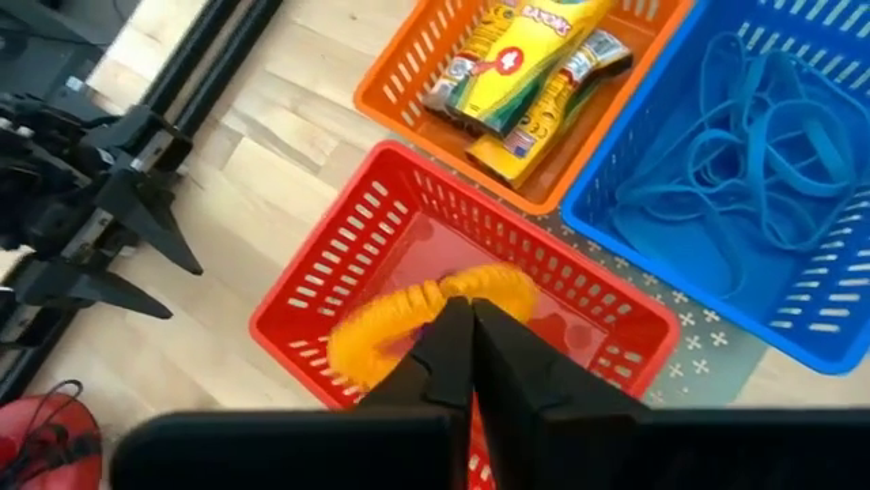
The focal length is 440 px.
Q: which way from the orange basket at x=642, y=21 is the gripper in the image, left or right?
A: left
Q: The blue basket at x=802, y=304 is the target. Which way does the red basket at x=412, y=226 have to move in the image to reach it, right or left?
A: right
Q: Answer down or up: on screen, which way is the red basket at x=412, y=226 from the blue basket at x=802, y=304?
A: up
